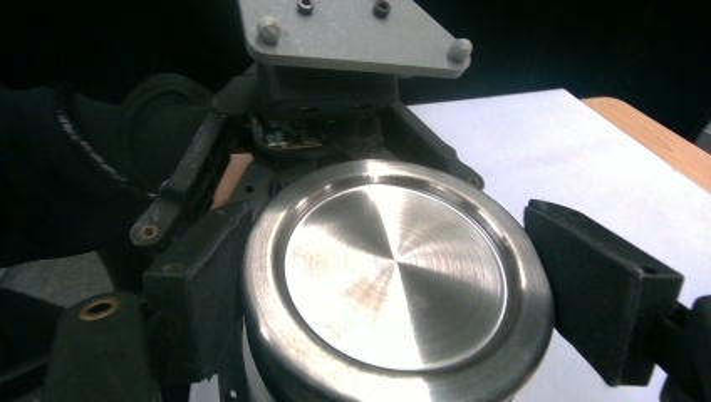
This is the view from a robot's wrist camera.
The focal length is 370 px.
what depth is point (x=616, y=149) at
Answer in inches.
17.0 in.
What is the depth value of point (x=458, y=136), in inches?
17.8 in.
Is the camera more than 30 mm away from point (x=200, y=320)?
Yep.
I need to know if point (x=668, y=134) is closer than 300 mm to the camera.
Nope.
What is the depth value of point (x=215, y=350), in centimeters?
7.1 cm.
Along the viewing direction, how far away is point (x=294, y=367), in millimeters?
61 mm.
